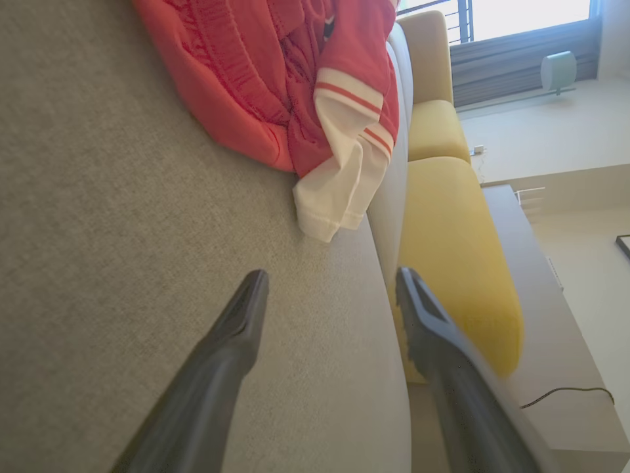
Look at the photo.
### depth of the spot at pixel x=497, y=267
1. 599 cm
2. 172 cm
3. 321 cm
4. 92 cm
4. 92 cm

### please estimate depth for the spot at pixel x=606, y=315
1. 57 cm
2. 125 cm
2. 125 cm

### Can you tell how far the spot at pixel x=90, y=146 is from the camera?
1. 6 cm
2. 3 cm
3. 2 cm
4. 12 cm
4. 12 cm

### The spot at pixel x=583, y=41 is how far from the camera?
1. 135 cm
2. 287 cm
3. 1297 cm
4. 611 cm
2. 287 cm

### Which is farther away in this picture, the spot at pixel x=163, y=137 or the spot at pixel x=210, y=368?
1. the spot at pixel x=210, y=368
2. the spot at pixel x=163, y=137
2. the spot at pixel x=163, y=137

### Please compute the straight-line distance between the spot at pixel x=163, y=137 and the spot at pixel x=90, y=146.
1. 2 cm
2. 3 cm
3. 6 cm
2. 3 cm

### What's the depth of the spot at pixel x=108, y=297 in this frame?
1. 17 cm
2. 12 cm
2. 12 cm

